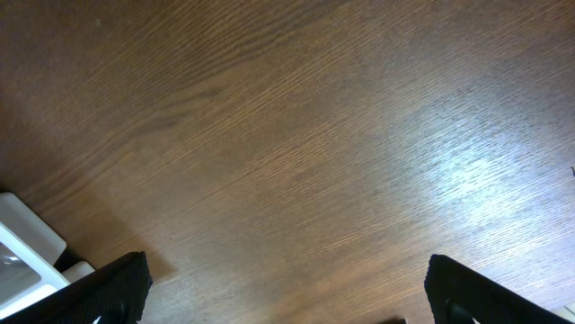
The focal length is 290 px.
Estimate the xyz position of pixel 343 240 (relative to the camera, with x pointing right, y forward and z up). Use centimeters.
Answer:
(5.9, 29.2, -8.0)

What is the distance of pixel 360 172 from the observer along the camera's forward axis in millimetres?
262

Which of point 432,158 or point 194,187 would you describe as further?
point 194,187

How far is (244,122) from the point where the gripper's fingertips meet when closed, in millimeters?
174

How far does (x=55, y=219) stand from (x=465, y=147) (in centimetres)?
41.0

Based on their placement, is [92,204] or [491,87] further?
[92,204]

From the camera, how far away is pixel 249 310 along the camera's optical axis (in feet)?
1.114

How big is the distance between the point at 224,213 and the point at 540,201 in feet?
0.961

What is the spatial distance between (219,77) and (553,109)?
26.8 centimetres

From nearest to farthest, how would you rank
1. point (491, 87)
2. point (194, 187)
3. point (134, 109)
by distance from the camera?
point (491, 87)
point (134, 109)
point (194, 187)

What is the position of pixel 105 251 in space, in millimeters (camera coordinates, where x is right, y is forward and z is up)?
(-198, 320, -100)

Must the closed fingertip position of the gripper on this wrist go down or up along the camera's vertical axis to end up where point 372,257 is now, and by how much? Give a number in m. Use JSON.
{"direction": "down", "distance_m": 0.065}

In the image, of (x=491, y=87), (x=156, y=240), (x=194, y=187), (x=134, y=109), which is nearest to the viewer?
(x=491, y=87)

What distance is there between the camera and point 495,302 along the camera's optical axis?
64 millimetres

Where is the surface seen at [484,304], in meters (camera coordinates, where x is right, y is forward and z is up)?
(0.047, 0.068, -0.034)

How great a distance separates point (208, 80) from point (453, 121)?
204 mm

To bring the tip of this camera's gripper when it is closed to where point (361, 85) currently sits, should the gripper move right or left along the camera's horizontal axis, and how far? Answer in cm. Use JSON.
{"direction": "right", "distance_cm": 6.1}

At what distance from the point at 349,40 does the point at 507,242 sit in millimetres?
246

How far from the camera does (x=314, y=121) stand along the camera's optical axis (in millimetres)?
247

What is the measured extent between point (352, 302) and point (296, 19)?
0.293 meters

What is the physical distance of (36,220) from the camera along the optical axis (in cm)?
30.1

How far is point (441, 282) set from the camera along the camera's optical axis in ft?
0.281

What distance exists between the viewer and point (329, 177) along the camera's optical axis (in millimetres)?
266

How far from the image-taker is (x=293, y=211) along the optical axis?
28.3 centimetres

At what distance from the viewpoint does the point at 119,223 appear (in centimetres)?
30.3

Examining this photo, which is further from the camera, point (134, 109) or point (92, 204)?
point (92, 204)

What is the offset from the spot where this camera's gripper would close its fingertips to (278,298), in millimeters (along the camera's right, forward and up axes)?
(-8, 235, -121)
